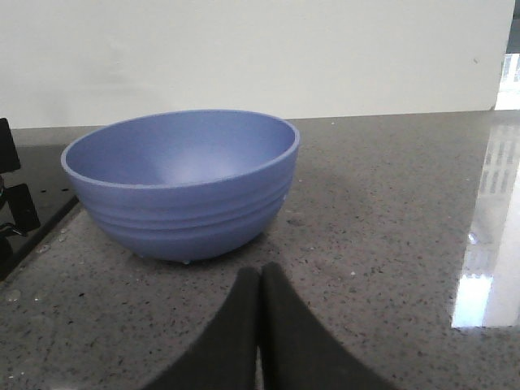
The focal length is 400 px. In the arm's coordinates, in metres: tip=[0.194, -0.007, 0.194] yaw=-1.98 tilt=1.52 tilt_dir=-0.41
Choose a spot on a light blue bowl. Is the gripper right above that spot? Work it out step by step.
Light blue bowl: pixel (181, 186)
Where the gripper would land: below the picture
Gap right in the picture ≈ -0.038 m
Gap up in the picture ≈ 0.080 m
Picture right, in the arm's axes = (cos(yaw), sin(yaw)) = (cos(-1.98), sin(-1.98)) = (-0.398, -0.917)
Picture up, in the arm's axes = (-sin(yaw), cos(yaw)) = (0.917, -0.398)
Move = gap right × picture right + gap up × picture up = -0.038 × (-0.398, -0.917) + 0.080 × (0.917, -0.398) = (0.088, 0.003) m
New position = tip + move = (0.194, -0.007) + (0.088, 0.003) = (0.282, -0.004) m
Length of the move = √(0.088² + 0.003²) = 0.088 m
Lined up (within 0.02 m)? 0.088 ≥ 0.02, so no
